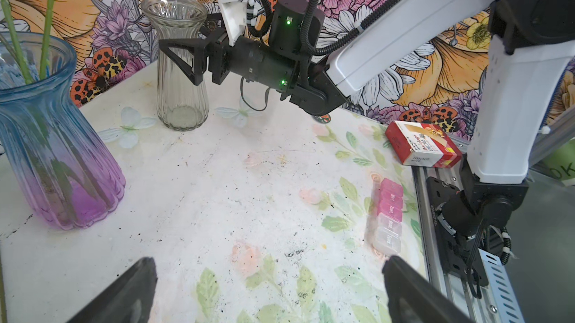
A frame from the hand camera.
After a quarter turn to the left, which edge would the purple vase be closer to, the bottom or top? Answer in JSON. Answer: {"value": "bottom"}
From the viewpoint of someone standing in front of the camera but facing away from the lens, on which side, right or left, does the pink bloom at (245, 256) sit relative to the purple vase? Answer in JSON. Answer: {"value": "right"}
